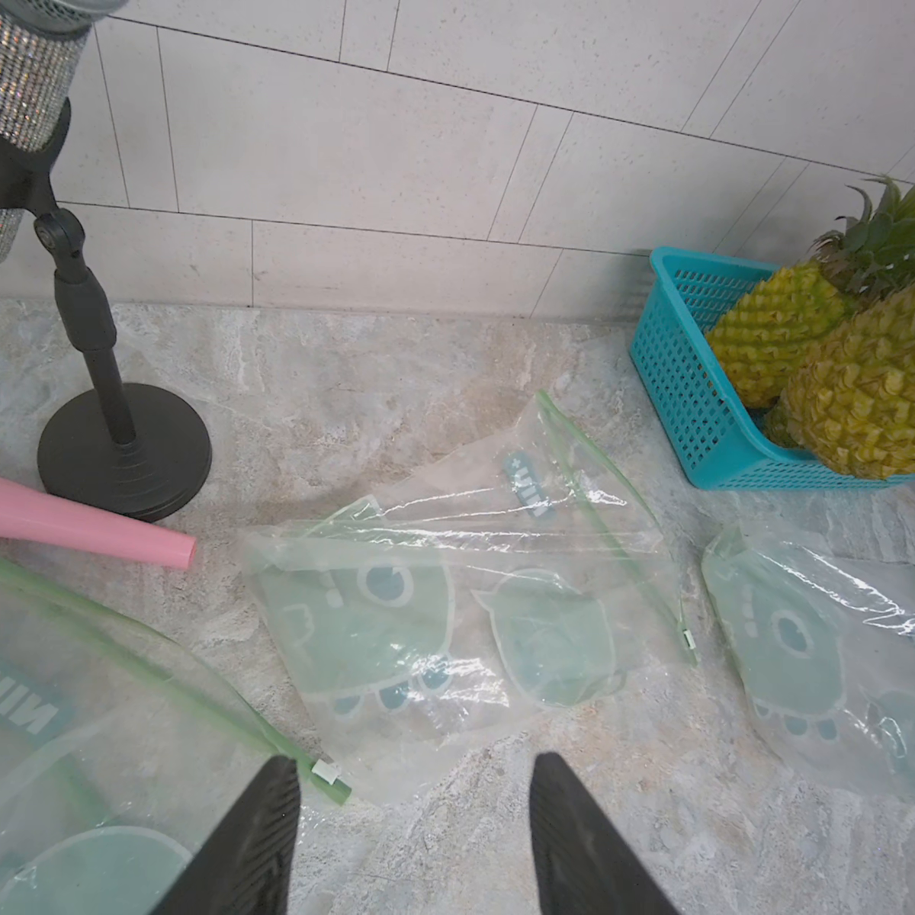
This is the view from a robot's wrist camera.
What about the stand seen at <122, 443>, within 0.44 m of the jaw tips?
yes
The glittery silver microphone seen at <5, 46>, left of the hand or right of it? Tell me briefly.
Going by the photo, left.
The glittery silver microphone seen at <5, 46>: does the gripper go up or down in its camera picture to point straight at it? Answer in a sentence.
Go up to aim at the glittery silver microphone seen at <5, 46>.
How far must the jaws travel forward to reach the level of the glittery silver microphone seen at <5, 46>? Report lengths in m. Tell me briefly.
Close to 0.152 m.
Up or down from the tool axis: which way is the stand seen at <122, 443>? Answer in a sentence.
In gripper coordinates, the vertical direction toward the stand seen at <122, 443> is down.
